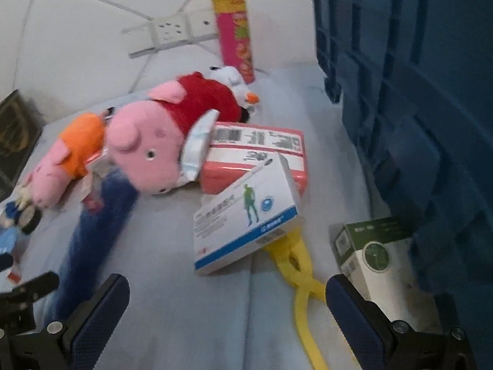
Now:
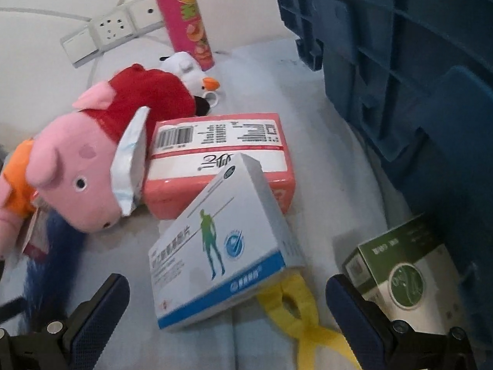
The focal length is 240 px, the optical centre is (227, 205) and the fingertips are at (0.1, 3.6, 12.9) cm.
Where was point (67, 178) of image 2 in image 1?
[141, 148]
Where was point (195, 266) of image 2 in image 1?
[236, 219]
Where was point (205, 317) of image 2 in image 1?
[235, 257]
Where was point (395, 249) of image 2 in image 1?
[370, 231]
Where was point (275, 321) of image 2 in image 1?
[282, 271]
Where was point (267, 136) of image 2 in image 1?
[293, 145]
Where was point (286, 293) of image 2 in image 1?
[292, 252]
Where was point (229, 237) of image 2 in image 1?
[264, 200]
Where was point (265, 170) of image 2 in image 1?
[290, 167]
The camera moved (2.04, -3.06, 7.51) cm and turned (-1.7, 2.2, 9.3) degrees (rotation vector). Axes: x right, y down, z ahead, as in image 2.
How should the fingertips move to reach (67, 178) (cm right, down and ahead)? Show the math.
Match in image 1: (141, 148)
Lens distortion: too large to triangulate
Depth ≈ 16.5 cm
Right of the camera ≈ -13.2 cm
Down from the camera ≈ -2.3 cm
From the fingertips = (right, down, depth) − fingertips = (-13.2, -2.3, 16.5) − (0.1, 3.6, 12.9) = (-13.3, -5.9, 3.6) cm
Would closing now pinch that exact spot? no
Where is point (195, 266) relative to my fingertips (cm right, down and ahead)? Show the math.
Match in image 1: (236, 219)
Lens distortion: small
Without the rotation = (236, 219) rotated by (1.7, -2.2, -9.3) degrees = (228, 211)
Parallax in y = 211 − 266 = -55 px
Pixels from centre = 211 − 205 = 6 px
Depth = (focal length × move down − pixels from centre × move ahead) / parallax = (240 × (-3.06) − 6 × 7.51) / (-55) = (-734.4 − 45.06) / (-55) = -779.46 / (-55) = 14.2 cm
Right of the camera = (x − centre x) × depth / focal length = (195 − 227) × 14.2 / 240 = -1.9 cm
Down from the camera = (y − centre y) × depth / focal length = (266 − 205) × 14.2 / 240 = 3.6 cm
From the fingertips = (right, down, depth) − fingertips = (-1.9, 3.6, 14.2) − (0.1, 3.6, 12.9) = (-2.0, 0.0, 1.3) cm
Would closing now pinch that exact spot? maybe
